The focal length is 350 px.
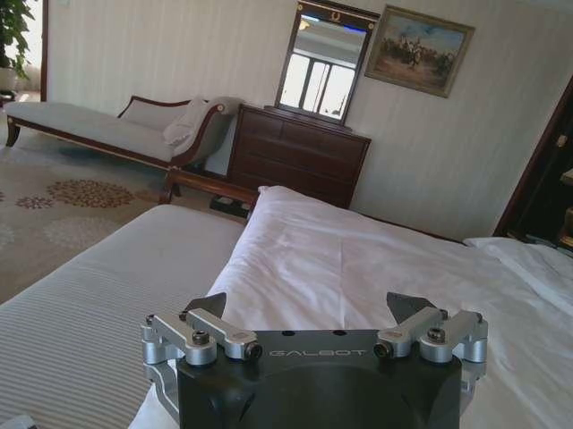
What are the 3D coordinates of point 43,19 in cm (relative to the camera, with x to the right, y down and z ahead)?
(-238.2, -195.3, 339.6)

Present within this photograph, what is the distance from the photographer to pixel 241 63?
334.8 cm

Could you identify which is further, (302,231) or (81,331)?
(302,231)

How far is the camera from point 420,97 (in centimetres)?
328.6

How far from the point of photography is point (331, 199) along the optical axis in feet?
10.497

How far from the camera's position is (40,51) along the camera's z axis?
11.449 ft

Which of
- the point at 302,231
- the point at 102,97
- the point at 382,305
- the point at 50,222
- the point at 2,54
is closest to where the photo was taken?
the point at 382,305

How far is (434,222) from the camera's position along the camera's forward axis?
143.36 inches

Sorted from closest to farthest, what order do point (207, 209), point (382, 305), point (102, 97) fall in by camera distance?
point (382, 305), point (207, 209), point (102, 97)

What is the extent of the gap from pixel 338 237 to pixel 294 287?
433 millimetres

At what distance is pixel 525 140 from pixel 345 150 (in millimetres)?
1778

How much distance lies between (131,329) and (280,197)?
89.2 centimetres

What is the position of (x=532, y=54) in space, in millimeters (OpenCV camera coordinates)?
(2143, -1463, 3082)

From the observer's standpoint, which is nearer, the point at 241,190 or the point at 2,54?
the point at 241,190

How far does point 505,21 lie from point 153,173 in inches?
134.92

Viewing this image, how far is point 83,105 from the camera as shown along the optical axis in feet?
11.890

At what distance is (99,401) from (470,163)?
3598 mm

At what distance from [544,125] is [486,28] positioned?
105.0 cm

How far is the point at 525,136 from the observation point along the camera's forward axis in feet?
10.814

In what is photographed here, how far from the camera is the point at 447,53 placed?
313.7cm

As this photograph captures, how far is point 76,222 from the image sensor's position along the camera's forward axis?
7.117 ft

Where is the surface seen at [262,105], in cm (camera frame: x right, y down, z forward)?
(-25.4, -111.7, 345.2)

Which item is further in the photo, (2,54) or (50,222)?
(2,54)
